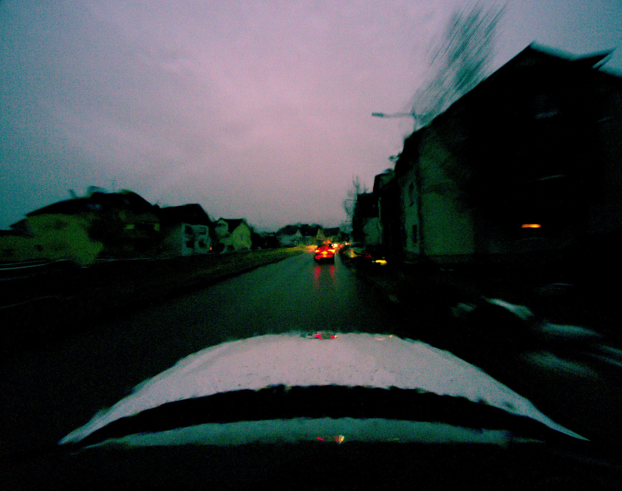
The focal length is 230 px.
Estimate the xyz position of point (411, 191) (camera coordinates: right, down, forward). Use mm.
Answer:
(6587, -3534, 15932)

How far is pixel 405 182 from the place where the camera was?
4.88 m

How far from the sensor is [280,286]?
8.64 m

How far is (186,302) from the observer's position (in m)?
6.35

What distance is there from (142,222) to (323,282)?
36064 mm

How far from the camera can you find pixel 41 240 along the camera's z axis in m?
30.3

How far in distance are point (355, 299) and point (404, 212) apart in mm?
14324

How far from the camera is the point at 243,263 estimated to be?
1578cm

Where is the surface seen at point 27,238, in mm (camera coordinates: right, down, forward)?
(-38427, -697, 31067)

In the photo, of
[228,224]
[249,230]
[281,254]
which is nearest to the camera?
[281,254]

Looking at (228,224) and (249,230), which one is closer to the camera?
(228,224)

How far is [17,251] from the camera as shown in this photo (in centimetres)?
3148

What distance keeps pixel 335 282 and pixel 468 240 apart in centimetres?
803

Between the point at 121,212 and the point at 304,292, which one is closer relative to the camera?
the point at 304,292

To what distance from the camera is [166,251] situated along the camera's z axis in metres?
36.2

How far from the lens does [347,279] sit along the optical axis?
1012cm

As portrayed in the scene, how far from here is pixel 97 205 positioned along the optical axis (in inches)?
1142

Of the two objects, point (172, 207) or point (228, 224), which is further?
point (228, 224)

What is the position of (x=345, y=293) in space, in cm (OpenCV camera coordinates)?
(94, 153, 725)

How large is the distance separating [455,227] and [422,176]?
9.22 m

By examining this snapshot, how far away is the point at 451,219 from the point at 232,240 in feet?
175

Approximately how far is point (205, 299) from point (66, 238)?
3624 centimetres

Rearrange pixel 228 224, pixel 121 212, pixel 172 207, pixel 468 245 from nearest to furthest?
pixel 468 245
pixel 121 212
pixel 172 207
pixel 228 224
